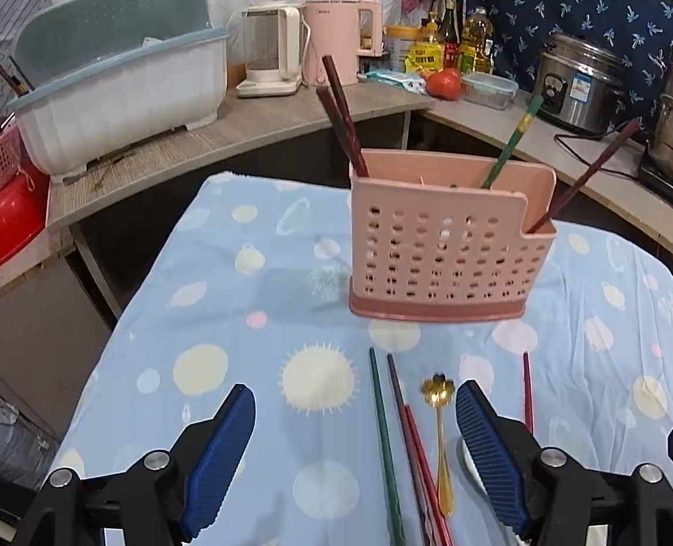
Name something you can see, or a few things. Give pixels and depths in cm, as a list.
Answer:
- separate red chopstick [527, 390]: 27.9 cm
- pink perforated utensil holder [445, 250]: 29.0 cm
- green chopstick [389, 490]: 22.5 cm
- cloth-covered table [211, 320]: 34.2 cm
- dish-rack tub [123, 80]: 43.9 cm
- gold flower spoon [441, 438]: 25.6 cm

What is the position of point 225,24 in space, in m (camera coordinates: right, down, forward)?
(-0.283, -0.627, 0.722)

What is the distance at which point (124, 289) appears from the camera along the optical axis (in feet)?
2.241

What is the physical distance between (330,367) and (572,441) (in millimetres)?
227

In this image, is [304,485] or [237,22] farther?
[237,22]

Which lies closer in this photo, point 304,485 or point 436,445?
point 304,485

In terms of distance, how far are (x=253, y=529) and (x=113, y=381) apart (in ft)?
0.625

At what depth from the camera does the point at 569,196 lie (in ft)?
0.905

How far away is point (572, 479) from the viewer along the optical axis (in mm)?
59

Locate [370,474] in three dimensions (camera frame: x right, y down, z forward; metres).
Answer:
(0.024, 0.149, 0.237)

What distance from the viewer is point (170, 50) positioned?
0.456m

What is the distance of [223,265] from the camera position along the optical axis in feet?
1.305

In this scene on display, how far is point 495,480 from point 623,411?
29.9cm

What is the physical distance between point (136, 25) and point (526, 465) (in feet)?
2.835

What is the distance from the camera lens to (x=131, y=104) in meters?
0.477

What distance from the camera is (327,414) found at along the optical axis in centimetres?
27.5

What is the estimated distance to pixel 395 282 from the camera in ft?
1.061

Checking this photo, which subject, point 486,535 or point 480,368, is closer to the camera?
point 486,535
